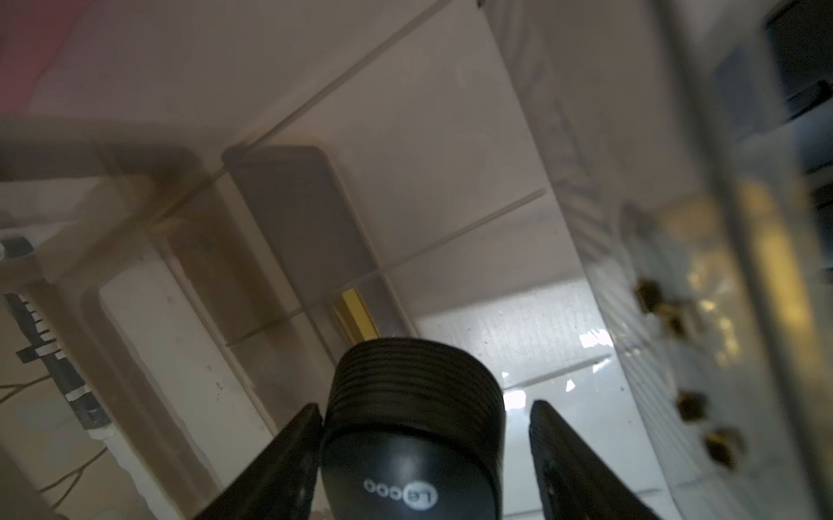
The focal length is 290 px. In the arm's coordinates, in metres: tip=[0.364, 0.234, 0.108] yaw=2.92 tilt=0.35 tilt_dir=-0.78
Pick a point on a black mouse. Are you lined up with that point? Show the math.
Black mouse: pixel (415, 432)
Where the gripper would land: (422, 422)
Offset right in the picture: about 0.004 m
Offset up in the picture: about 0.015 m, after correcting for the viewing angle (in raw pixels, the point is below the landing spot)
Picture right, in the arm's axes = (cos(yaw), sin(yaw)) = (cos(2.92), sin(2.92)) = (-0.976, 0.220)
Picture up, in the arm's axes = (-sin(yaw), cos(yaw)) = (-0.220, -0.976)
Move = offset right * picture right + offset up * picture up = 0.004 * (-0.976, 0.220) + 0.015 * (-0.220, -0.976) = (-0.007, -0.014) m
New position = tip + move = (0.364, 0.234) + (-0.007, -0.014) = (0.357, 0.220) m
Distance to move = sqrt((-0.007)^2 + (-0.014)^2) = 0.016 m
Lined up (within 0.02 m)? 0.016 < 0.02, so yes
